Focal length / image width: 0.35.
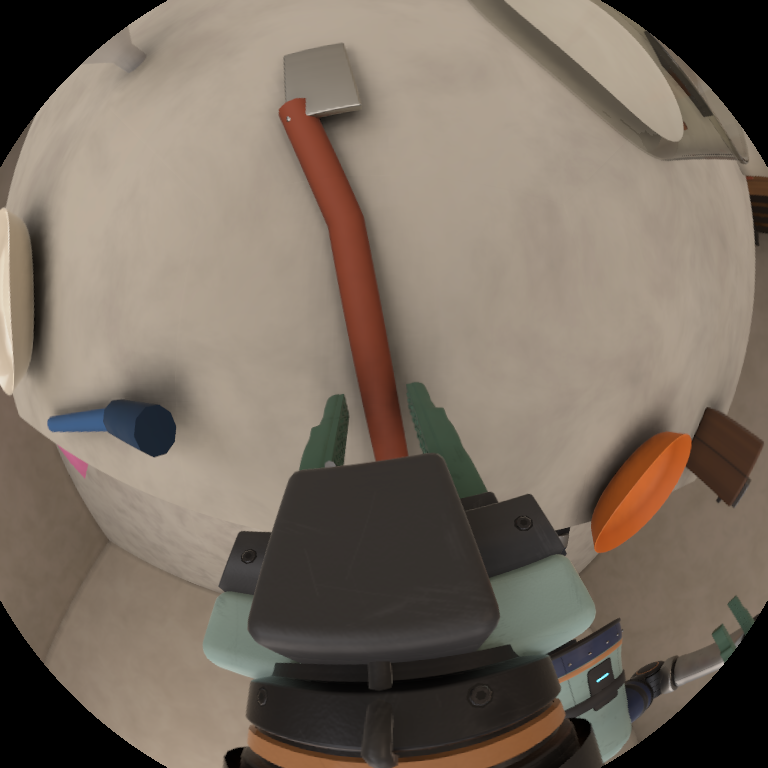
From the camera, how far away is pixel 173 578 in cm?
136.5

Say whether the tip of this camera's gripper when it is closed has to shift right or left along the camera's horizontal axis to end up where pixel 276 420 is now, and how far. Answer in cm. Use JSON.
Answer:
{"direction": "left", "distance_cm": 8.2}

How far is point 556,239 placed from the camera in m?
0.157

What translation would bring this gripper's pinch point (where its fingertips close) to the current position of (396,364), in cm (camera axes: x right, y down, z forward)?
(1.3, -2.4, 2.1)

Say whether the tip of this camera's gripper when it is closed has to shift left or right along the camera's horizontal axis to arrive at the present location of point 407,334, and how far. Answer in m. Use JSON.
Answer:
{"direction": "right", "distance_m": 0.021}

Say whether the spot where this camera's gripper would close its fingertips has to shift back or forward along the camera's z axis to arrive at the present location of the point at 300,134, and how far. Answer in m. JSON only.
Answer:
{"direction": "back", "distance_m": 0.061}

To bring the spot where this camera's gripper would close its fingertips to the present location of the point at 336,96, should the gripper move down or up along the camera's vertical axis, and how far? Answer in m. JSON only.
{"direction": "up", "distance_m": 0.199}

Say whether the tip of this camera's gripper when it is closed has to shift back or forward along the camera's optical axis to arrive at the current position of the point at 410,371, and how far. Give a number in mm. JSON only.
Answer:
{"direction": "forward", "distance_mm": 23}

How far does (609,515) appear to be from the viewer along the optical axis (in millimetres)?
212

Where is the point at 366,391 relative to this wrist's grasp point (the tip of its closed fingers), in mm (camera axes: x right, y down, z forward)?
(-6, -6, -5)

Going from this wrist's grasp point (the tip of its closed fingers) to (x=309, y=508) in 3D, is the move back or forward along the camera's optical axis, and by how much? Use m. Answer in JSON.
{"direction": "back", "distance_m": 0.129}

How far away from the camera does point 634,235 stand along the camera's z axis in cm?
15.0

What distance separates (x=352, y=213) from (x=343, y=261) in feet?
0.104

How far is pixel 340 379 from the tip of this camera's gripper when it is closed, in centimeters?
3.8

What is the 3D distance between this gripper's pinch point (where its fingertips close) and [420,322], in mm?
61

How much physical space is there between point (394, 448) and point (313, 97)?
0.250m

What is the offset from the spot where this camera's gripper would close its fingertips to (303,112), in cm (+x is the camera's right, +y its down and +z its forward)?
(-4.7, -18.4, -6.8)

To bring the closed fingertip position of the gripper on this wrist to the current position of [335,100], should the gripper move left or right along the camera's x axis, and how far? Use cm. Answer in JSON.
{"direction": "left", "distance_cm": 2.7}

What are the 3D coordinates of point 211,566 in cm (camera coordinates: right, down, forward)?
(-120.4, 127.4, 126.6)
